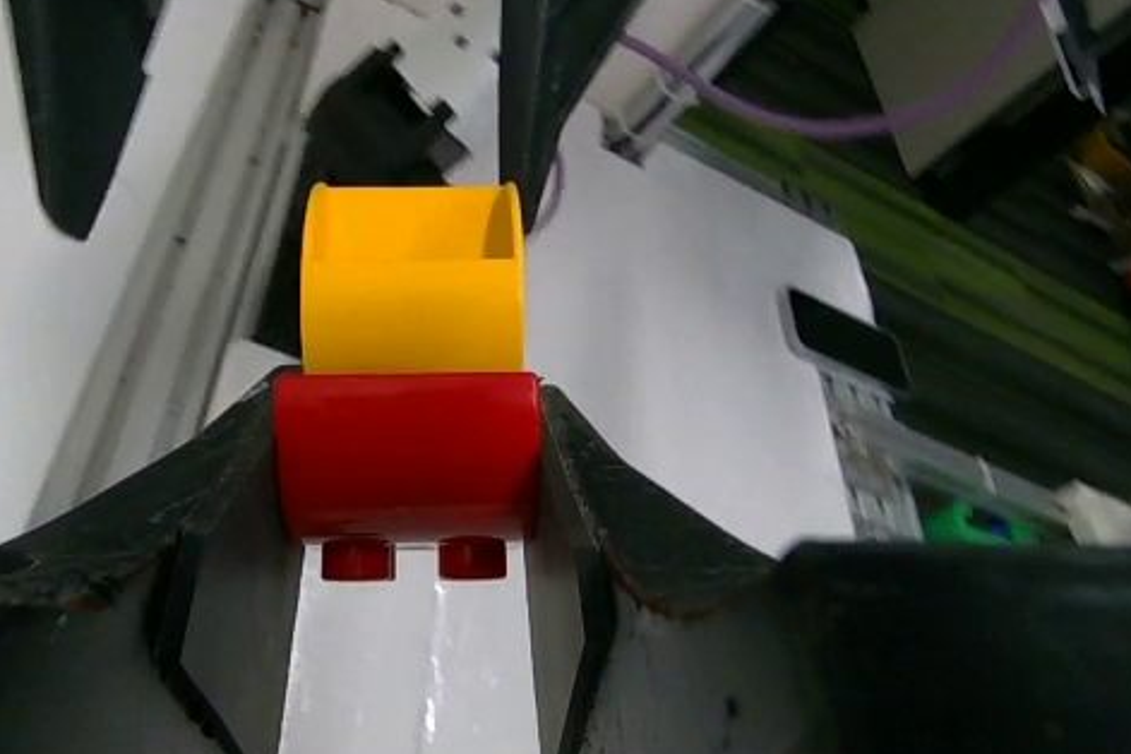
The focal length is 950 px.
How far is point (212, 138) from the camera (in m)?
0.64
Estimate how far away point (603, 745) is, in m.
0.07
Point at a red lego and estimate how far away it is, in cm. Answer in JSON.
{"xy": [409, 450], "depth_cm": 11.8}
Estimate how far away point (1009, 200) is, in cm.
418.2
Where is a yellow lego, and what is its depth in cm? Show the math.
Pixel: (416, 279)
Edges: (301, 279), (524, 279)
Size in pixels = 524 - 301 = 223 px
Physical size ~ 3.2 cm
Distance = focal length * physical size / size in pixels = 950 * 3.2 / 223 = 13.6 cm
